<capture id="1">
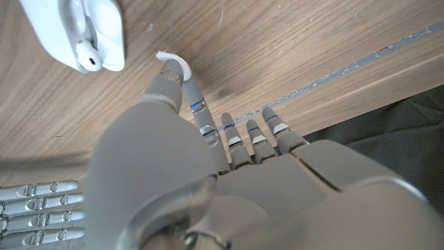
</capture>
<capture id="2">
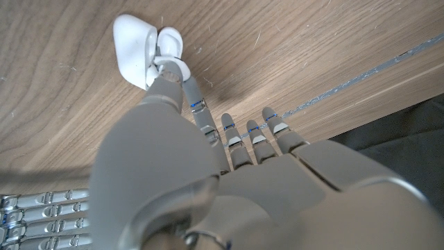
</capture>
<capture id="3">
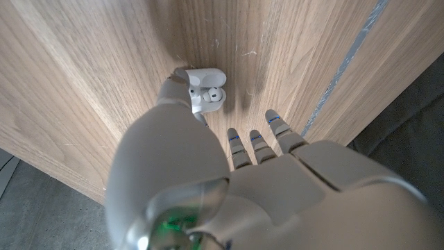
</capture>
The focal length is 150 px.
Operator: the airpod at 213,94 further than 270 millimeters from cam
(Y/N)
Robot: N
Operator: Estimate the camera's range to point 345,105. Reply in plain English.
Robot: The depth is 341 millimeters.
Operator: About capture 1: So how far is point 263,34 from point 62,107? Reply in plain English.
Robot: Looks like 248 millimeters.
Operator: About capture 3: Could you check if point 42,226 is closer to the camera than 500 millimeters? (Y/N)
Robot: N
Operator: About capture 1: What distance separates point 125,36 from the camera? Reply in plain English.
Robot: Roughly 137 millimeters from the viewpoint.
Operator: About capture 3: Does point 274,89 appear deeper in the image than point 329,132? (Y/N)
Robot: N
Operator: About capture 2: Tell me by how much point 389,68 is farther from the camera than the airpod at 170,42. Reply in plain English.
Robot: Point 389,68 sits 128 millimeters further back.
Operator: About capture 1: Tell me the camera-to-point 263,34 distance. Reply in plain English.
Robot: The depth is 162 millimeters.
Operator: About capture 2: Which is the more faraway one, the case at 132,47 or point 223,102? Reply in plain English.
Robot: Farther: point 223,102
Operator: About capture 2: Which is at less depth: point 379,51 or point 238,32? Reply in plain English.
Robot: point 238,32
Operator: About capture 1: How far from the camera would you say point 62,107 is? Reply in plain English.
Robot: The depth is 188 millimeters.
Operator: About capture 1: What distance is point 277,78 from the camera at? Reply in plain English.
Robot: I'd say 226 millimeters.
